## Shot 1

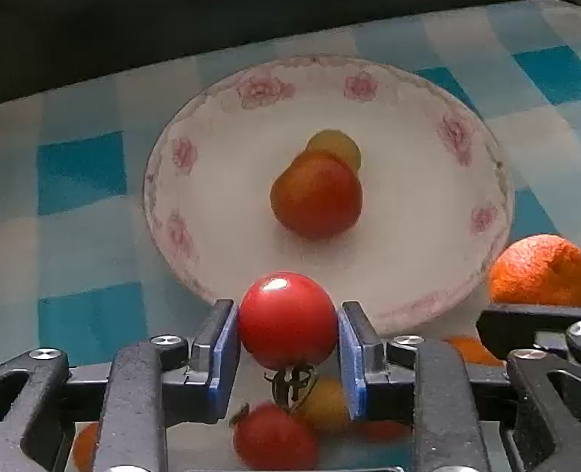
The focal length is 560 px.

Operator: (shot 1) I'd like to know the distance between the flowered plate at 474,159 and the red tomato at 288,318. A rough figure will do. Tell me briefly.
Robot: 188 millimeters or so.
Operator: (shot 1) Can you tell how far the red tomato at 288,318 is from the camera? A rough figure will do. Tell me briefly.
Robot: Estimated at 144 millimeters.
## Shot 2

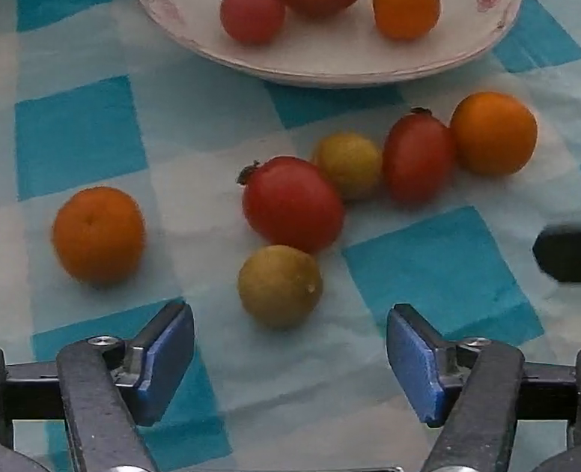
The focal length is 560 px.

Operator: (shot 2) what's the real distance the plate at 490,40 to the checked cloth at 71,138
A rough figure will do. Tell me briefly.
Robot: 178 millimeters or so.
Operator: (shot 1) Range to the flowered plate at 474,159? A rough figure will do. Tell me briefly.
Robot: Roughly 291 millimeters from the viewpoint.
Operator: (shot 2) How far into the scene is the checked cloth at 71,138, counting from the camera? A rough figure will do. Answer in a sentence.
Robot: I'd estimate 220 millimeters.
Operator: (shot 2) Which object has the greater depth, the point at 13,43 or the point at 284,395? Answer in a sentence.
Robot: The point at 13,43 sits farther back.
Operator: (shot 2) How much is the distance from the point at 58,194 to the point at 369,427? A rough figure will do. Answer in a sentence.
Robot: That's roughly 143 millimeters.
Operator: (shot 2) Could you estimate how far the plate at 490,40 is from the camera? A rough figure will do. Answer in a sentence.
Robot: It's about 205 millimeters away.
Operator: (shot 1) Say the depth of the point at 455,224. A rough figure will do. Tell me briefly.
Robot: Around 280 millimeters.
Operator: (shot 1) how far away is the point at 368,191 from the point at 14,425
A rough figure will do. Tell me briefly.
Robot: Straight line: 248 millimeters.
